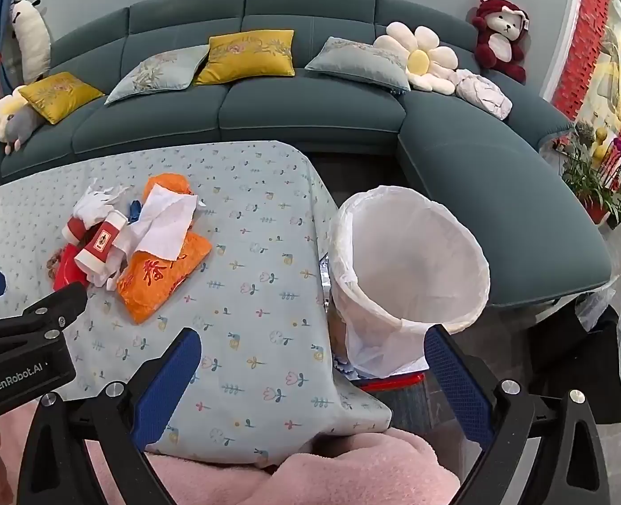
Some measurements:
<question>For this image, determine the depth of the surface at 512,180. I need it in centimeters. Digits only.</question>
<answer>64.2</answer>
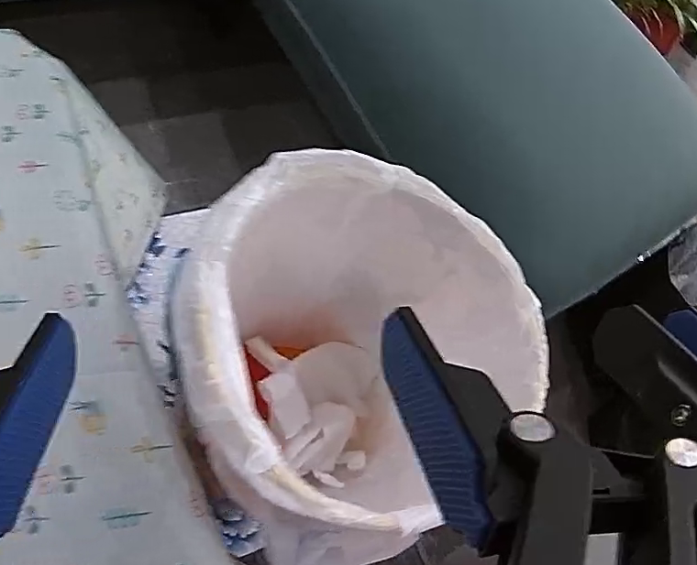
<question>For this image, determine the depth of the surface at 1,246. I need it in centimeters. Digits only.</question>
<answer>28.7</answer>
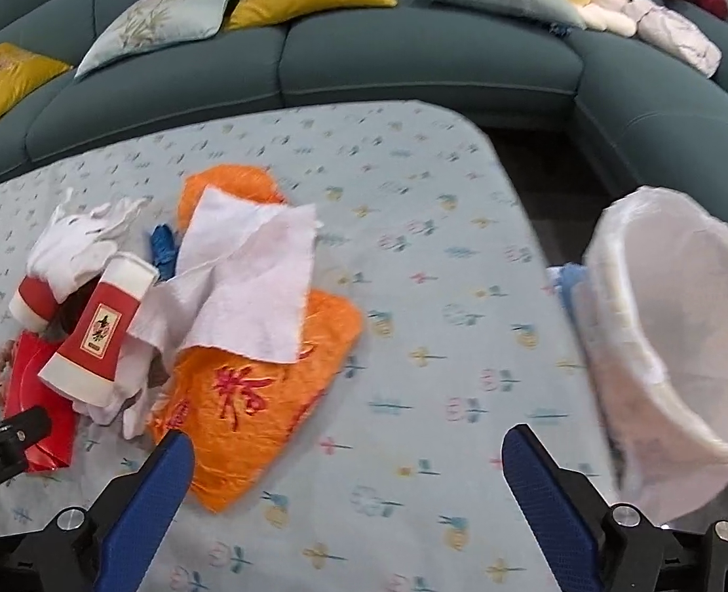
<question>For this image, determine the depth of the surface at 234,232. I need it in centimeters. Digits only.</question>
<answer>25.5</answer>
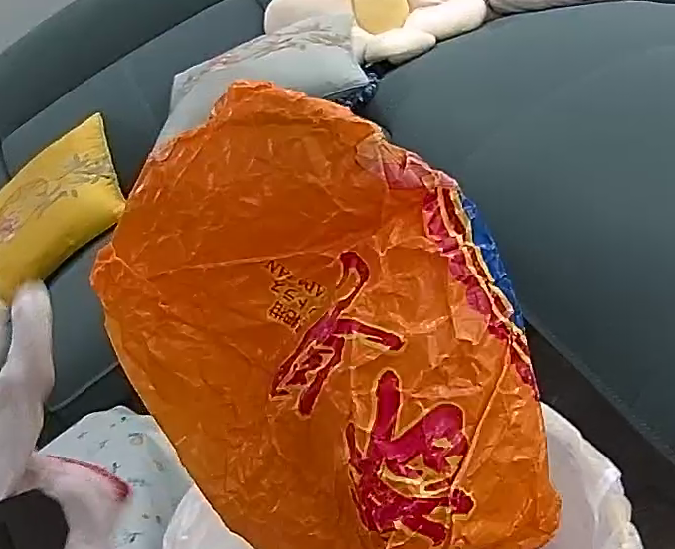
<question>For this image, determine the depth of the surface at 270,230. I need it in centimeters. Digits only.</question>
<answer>12.9</answer>
